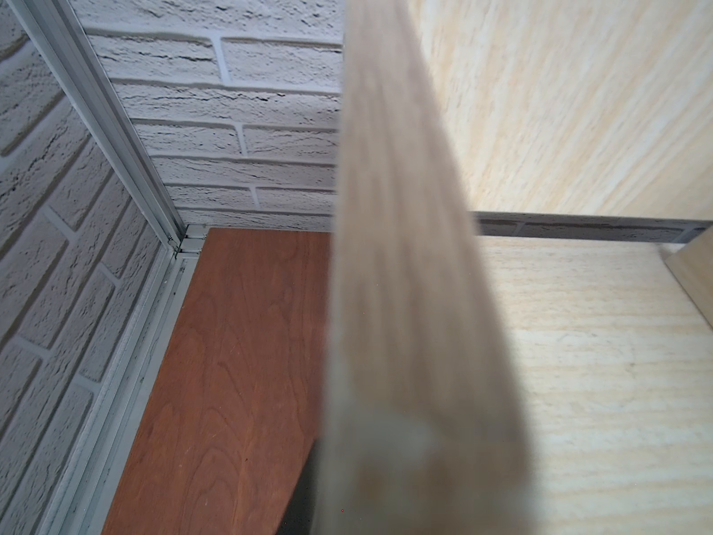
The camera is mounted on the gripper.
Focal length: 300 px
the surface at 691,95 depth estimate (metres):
0.111
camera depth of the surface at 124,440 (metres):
0.360
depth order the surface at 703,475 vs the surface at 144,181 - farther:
surface at 144,181
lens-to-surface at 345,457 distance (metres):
0.080
